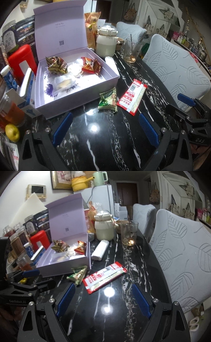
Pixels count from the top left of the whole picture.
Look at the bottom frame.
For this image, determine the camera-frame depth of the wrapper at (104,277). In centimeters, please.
Looks like 24.2 cm.

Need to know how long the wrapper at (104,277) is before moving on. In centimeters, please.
I'd guess 13.6 cm.

